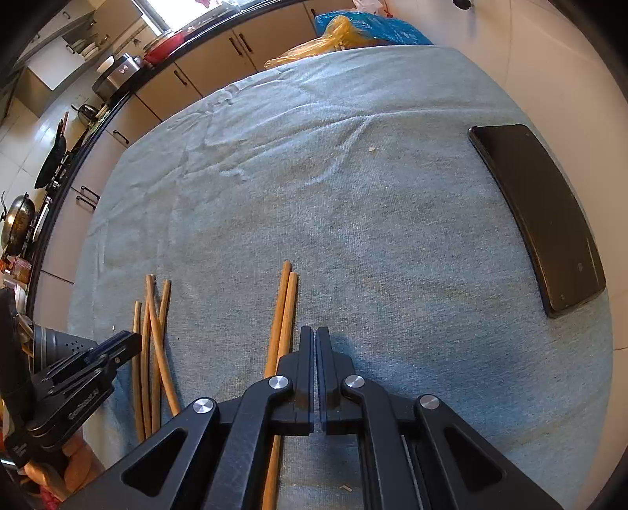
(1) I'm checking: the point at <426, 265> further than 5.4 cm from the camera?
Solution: yep
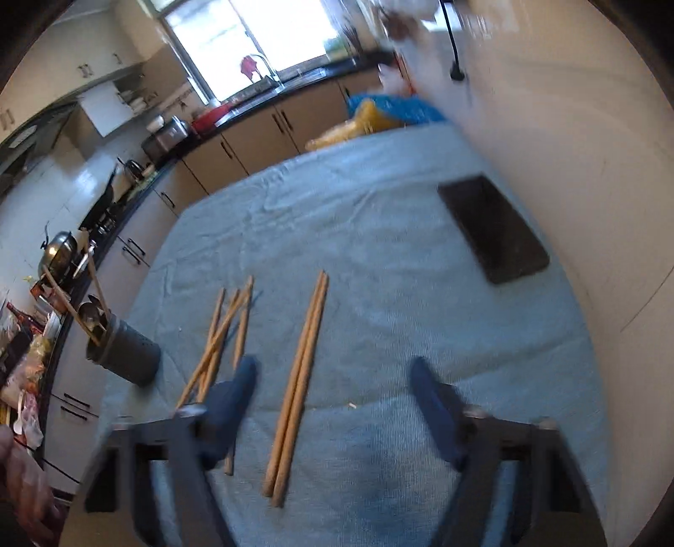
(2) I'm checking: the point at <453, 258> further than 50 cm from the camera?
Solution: nope
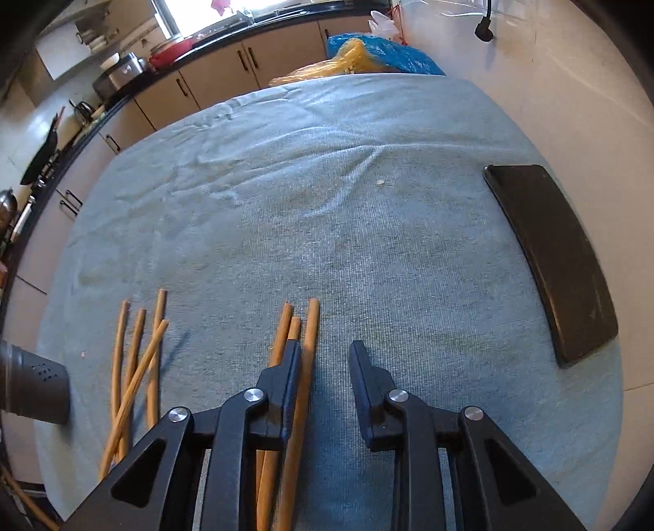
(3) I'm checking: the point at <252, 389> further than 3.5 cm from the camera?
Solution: yep
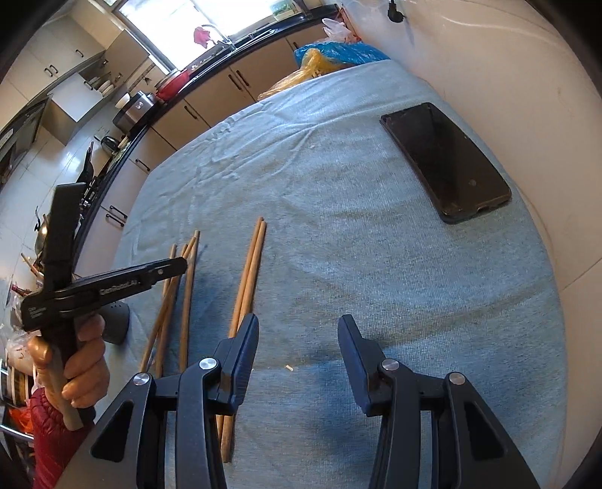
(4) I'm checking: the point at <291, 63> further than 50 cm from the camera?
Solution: yep
